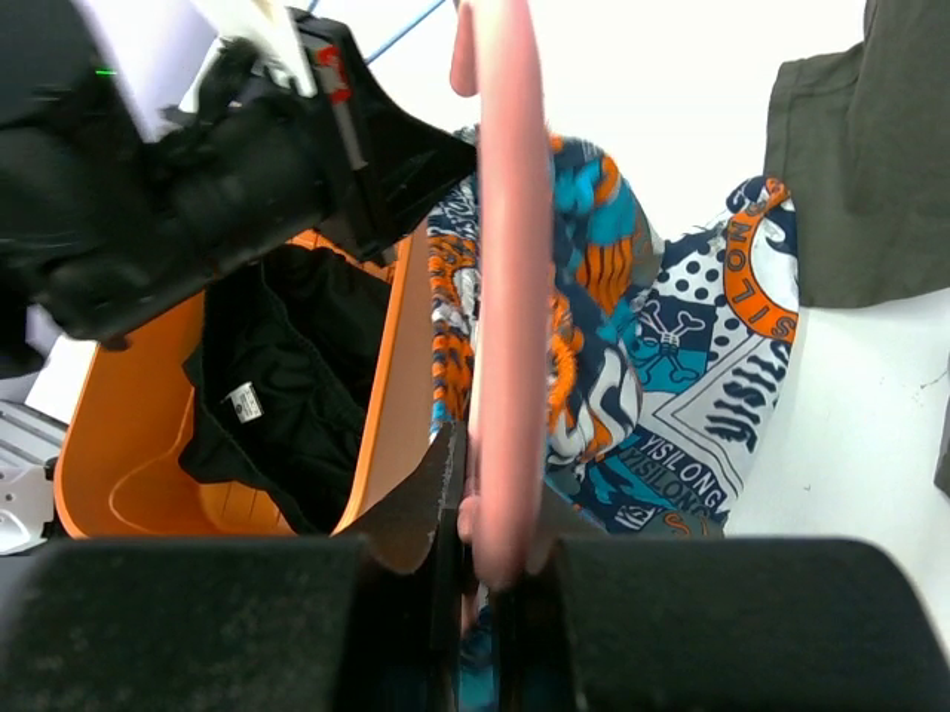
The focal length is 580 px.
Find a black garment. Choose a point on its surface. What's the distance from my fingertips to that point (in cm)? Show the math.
Where the fingertips would meet: pixel (474, 438), depth ≈ 14.9 cm
Black garment: pixel (294, 322), depth ≈ 53.2 cm
Forward = object depth - fingertip depth = 53.2 - 14.9 = 38.3 cm
Right of the fingertips ≈ -16.9 cm
Down from the fingertips ≈ -5.6 cm
Straight-line distance = √(forward² + right² + down²) = √(38.3² + (-16.9)² + (-5.6)²) = 42.2 cm
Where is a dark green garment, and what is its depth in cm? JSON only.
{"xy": [858, 117], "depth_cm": 46.9}
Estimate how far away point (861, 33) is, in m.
0.557
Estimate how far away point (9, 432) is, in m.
0.714
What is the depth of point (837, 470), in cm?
45.5
